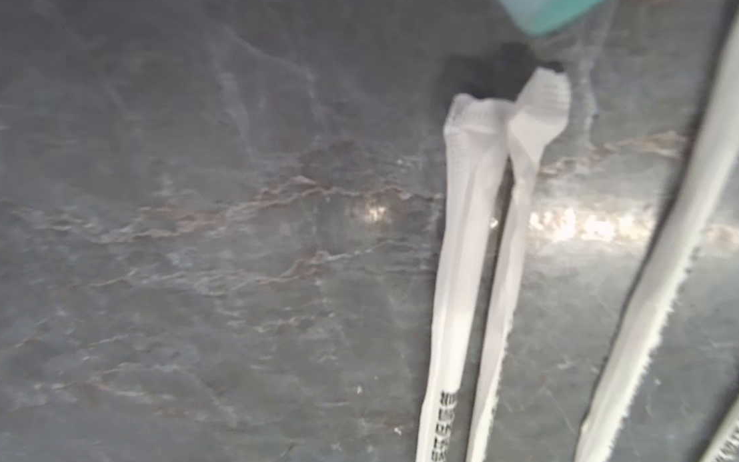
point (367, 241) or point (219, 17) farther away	Point (367, 241).
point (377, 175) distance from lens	10.0 centimeters.
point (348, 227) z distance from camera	10.9 centimeters.
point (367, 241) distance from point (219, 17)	5.1 centimeters.
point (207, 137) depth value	10.4 centimeters.
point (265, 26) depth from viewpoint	8.9 centimeters.
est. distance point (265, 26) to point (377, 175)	3.3 centimeters.
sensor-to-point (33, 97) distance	10.8 centimeters.
